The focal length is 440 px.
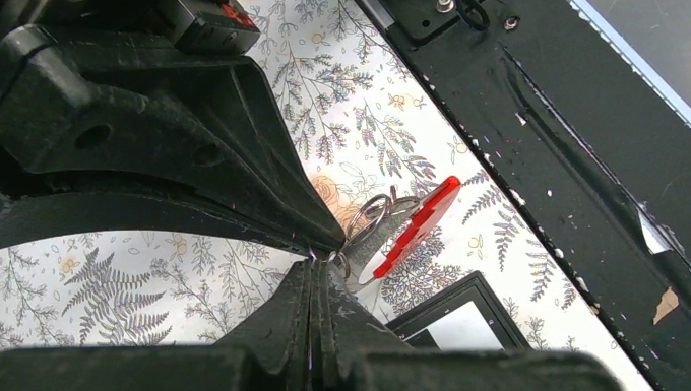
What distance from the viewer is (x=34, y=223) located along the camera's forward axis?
0.308 feet

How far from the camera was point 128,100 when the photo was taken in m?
0.08

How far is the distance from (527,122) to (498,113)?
22 mm

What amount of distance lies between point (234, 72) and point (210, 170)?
4.6cm

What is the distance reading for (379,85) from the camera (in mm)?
368

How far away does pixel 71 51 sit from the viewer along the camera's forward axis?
77 mm

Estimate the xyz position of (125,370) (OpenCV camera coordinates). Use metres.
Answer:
(-0.016, 0.013, 0.031)

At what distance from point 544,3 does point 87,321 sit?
1.539 ft

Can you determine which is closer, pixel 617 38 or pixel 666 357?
pixel 666 357

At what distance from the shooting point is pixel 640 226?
0.993 ft

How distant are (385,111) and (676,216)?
215 millimetres

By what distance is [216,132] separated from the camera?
14.2 centimetres

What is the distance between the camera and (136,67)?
9.3 centimetres

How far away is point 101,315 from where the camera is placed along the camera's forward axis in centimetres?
37.8

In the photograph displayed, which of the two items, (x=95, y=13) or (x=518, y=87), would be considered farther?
(x=518, y=87)

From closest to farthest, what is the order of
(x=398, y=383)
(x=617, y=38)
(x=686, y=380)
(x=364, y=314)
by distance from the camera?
(x=398, y=383) → (x=364, y=314) → (x=686, y=380) → (x=617, y=38)

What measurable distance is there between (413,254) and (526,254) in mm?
80

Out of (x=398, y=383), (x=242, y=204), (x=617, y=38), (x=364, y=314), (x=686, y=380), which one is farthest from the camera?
(x=617, y=38)

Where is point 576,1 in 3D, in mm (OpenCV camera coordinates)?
(175, -147, 345)

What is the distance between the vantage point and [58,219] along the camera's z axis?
9.9 cm

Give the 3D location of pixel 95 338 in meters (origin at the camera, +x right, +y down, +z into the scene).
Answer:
(-0.226, 0.129, 0.374)

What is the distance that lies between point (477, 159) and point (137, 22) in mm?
279
